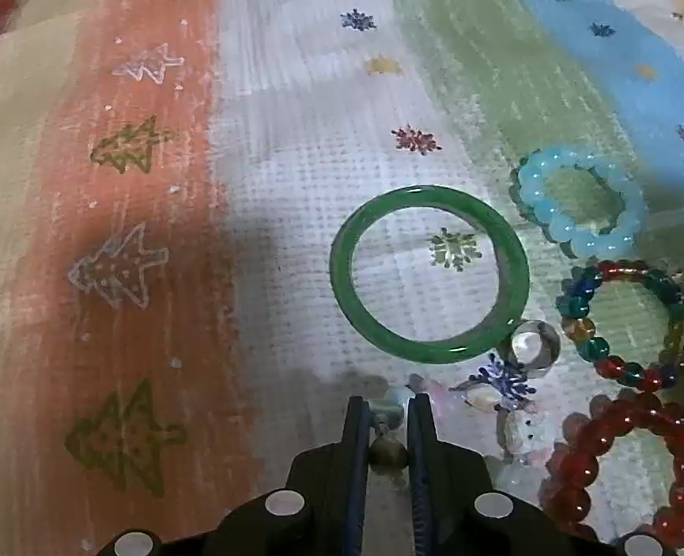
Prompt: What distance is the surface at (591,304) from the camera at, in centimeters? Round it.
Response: 18

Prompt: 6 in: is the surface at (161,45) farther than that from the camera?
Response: Yes

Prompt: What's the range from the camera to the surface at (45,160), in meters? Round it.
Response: 0.21

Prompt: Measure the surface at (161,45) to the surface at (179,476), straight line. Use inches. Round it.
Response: 9

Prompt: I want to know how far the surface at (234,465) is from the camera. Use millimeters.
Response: 143

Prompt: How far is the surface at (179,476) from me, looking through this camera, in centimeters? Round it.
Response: 14

